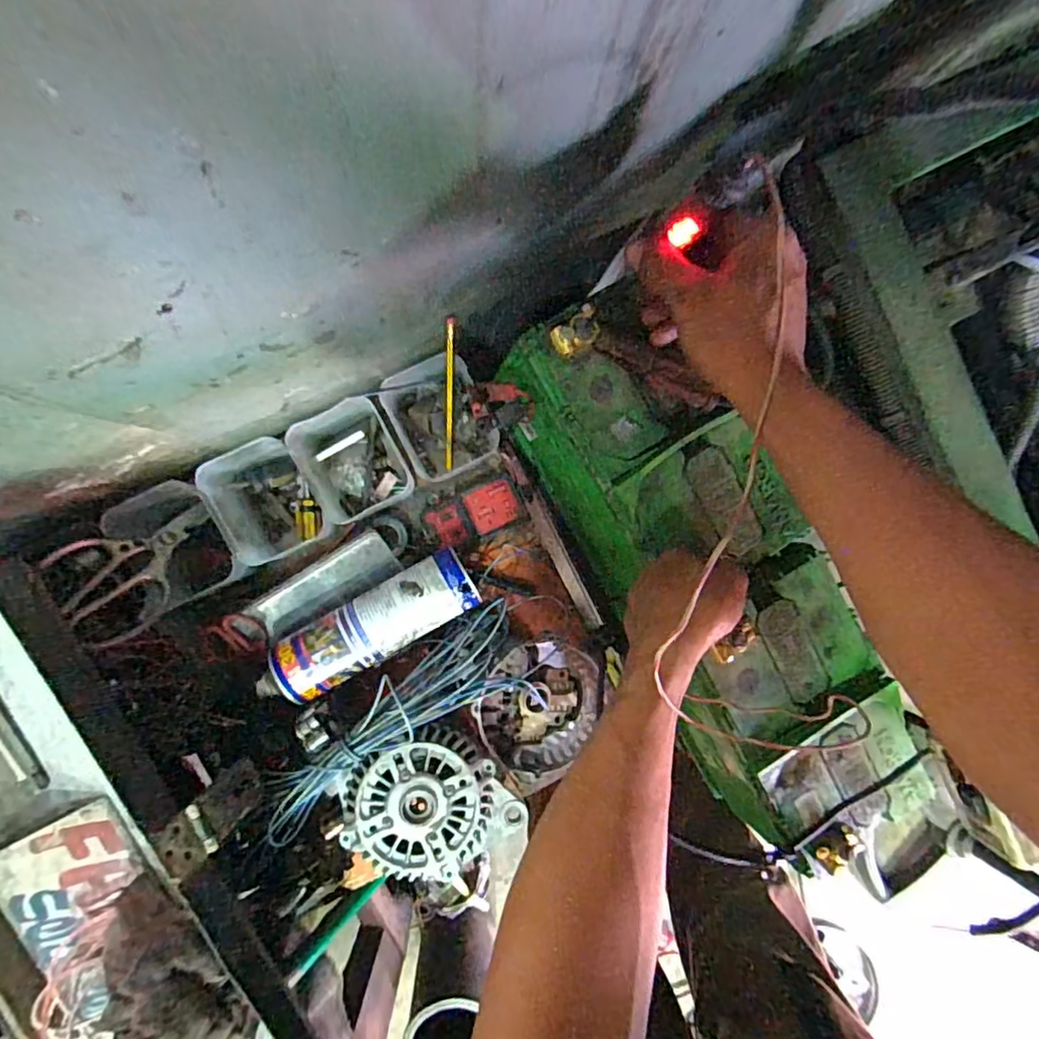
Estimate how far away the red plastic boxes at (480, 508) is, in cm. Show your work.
Edges: (429, 530), (520, 496)
Actual size across the view ≈ 10.4 cm
Apparent size = √((520 - 429)² + (530 - 496)²) = 97 px
Focal length ≈ 580 px
Depth = focal length × actual size / apparent size = 580 × 10.4 / 97 = 62.2 cm
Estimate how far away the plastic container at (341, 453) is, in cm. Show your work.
Edges: (324, 411), (374, 512)
Actual size across the view ≈ 11.2 cm
Apparent size = √((374 - 324)² + (512 - 411)²) = 113 px
Depth = focal length × actual size / apparent size = 580 × 11.2 / 113 = 57.5 cm
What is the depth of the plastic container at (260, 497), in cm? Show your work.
Edges: (233, 449), (286, 558)
Actual size across the view ≈ 12.1 cm
Apparent size = √((286 - 233)² + (558 - 449)²) = 121 px
Depth = focal length × actual size / apparent size = 580 × 12.1 / 121 = 58.0 cm
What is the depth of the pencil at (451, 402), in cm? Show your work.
Edges: (450, 316), (450, 470)
Actual size across the view ≈ 14.9 cm
Apparent size = 470 - 316 = 154 px
Depth = focal length × actual size / apparent size = 580 × 14.9 / 154 = 56.1 cm
